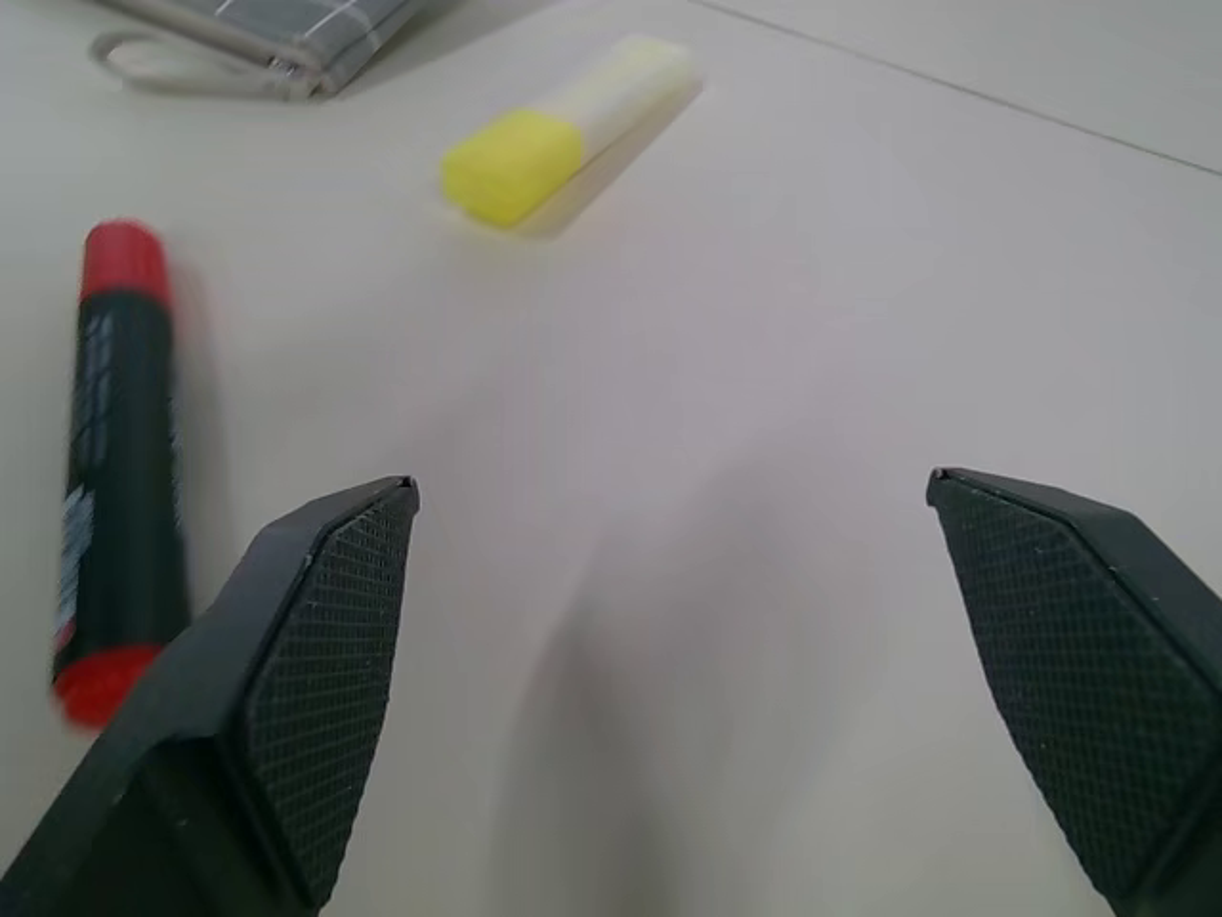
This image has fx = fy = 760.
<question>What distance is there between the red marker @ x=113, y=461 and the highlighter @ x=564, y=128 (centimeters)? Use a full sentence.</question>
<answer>Taking depth into account, the red marker @ x=113, y=461 and the highlighter @ x=564, y=128 are 14.2 cm apart.</answer>
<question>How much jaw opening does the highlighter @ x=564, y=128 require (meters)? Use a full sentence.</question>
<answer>The highlighter @ x=564, y=128 has a width of 0.022 m.</answer>
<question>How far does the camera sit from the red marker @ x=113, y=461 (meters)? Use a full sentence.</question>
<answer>The red marker @ x=113, y=461 sits 0.128 m from the camera.</answer>
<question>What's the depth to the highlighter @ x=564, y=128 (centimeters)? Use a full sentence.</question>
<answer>The depth of the highlighter @ x=564, y=128 is 20.8 cm.</answer>
